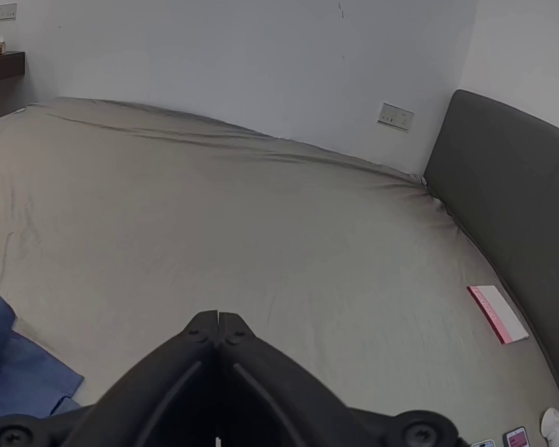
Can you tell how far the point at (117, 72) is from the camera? 1.151 metres from the camera.
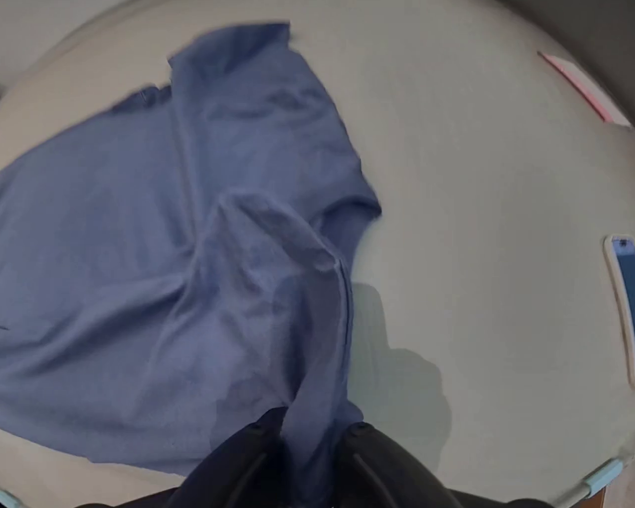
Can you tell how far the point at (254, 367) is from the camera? 0.149 metres from the camera.
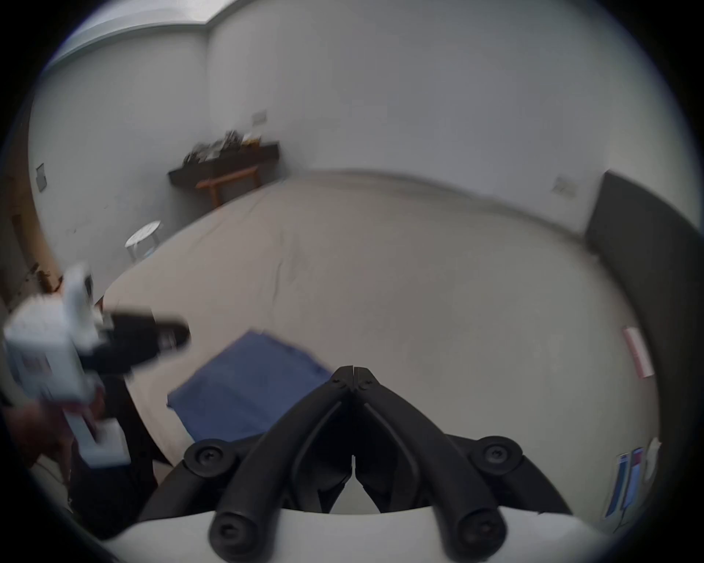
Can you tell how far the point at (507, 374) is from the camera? 0.258 metres from the camera.
